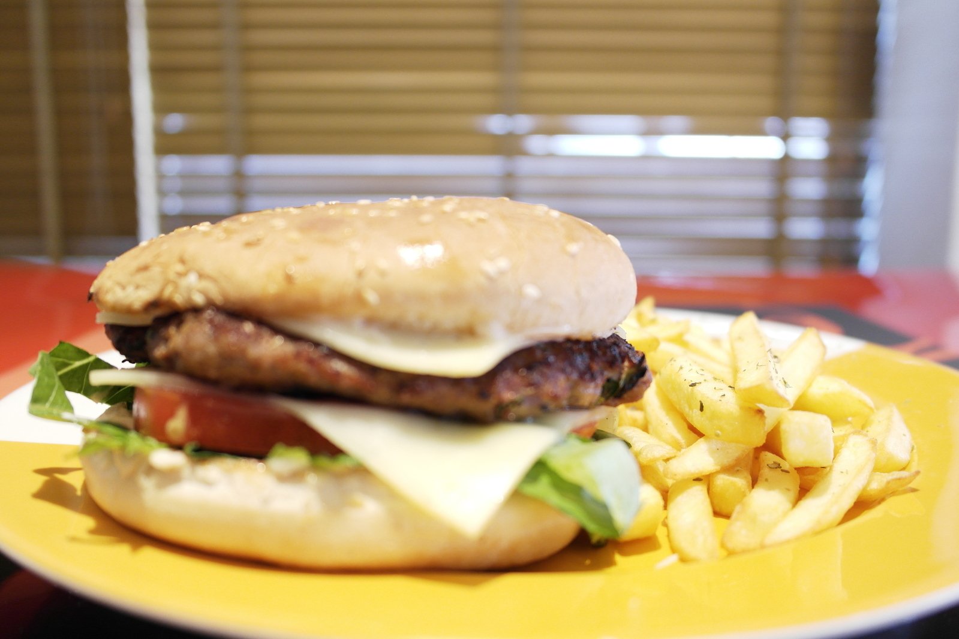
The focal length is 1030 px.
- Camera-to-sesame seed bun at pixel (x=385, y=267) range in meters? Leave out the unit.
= 0.209
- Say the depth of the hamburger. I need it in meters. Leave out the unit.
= 0.209
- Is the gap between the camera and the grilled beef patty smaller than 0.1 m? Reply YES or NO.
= NO.
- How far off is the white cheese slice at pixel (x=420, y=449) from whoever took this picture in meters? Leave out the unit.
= 0.205
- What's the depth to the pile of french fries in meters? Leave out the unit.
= 0.240
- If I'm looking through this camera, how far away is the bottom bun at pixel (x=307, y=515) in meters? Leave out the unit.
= 0.205
